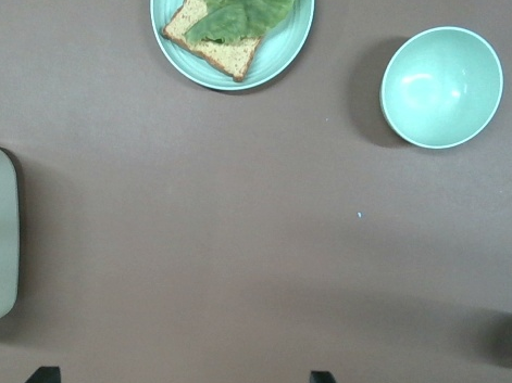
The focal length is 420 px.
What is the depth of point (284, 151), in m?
0.556
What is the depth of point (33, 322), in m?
0.626
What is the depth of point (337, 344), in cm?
59.8
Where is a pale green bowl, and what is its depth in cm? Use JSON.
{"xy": [441, 88], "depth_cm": 51.9}
